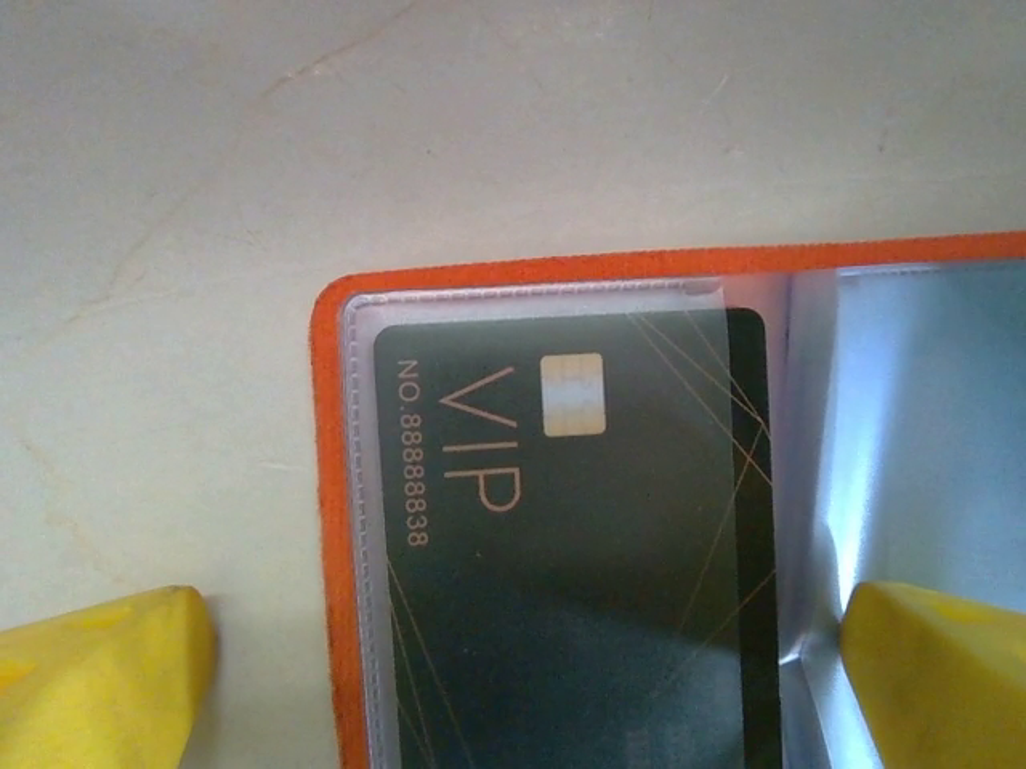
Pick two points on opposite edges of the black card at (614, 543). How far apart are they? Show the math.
True span ≈ 5.6 cm
Endpoints: (388, 554), (772, 537)
Span in pixels = √((772 − 388)² + (554 − 537)²) = 384 px
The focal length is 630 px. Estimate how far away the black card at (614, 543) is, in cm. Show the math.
Depth = focal length × true span / span in pixels = 630 × 5.6 / 384 = 9.2 cm
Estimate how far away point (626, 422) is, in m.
0.090
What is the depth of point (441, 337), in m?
0.090
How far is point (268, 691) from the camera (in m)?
0.097
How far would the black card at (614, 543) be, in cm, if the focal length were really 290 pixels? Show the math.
Depth = focal length × true span / span in pixels = 290 × 5.6 / 384 = 4.2 cm
